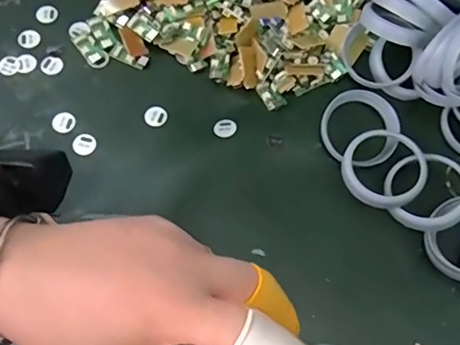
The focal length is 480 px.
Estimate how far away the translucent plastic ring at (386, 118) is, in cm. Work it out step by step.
Edges: (320, 128), (400, 128)
True size ≈ 6.2 cm
Size in the image = 400 - 320 = 80 px
Distance from the camera = focal length × true size / size in the image = 480 × 6.2 / 80 = 37.2 cm
